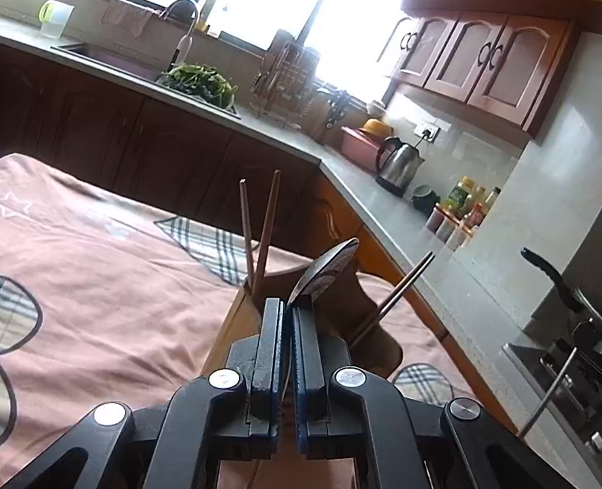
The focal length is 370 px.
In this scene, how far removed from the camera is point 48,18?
3.558ft

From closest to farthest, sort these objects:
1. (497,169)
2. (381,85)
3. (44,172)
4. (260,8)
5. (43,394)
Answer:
1. (43,394)
2. (44,172)
3. (497,169)
4. (260,8)
5. (381,85)

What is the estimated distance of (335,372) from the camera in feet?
0.279

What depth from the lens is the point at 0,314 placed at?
26.1 centimetres

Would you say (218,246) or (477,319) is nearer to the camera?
(218,246)

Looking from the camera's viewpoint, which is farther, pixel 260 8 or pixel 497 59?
pixel 260 8

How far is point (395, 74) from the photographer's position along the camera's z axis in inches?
63.56

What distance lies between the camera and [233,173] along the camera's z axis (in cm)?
138.1

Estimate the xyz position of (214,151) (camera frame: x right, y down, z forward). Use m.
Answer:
(-0.318, -0.342, 1.314)

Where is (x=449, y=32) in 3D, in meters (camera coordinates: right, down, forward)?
(0.656, -0.892, 1.313)

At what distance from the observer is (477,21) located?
1171mm

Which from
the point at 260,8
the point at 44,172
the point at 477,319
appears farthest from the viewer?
the point at 260,8

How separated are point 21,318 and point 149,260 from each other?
0.209m

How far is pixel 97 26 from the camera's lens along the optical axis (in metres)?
1.353

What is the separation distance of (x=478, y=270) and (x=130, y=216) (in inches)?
37.60

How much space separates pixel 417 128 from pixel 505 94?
0.840 meters

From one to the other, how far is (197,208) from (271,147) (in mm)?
377

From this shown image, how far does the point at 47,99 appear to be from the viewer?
3.369ft

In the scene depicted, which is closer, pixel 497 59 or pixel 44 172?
pixel 44 172

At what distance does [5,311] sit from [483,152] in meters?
1.614

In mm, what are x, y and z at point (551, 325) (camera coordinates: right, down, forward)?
(699, 241, 849)

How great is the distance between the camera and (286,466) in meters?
0.310

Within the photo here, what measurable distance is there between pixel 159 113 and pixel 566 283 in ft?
4.539
